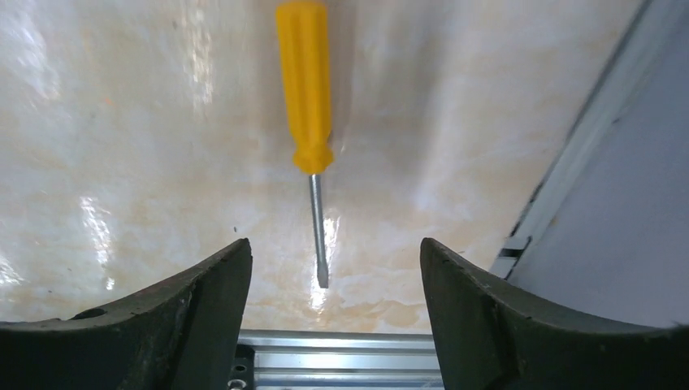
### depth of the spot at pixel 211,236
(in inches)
approx. 7.5 inches

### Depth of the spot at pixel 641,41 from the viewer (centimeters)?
approx. 14.5 centimeters

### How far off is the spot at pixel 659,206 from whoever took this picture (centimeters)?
approx. 18.4 centimeters

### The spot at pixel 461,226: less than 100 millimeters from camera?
nope

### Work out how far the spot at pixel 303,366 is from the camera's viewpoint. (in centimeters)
approx. 27.6 centimeters

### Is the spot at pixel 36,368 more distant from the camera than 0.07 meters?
nope

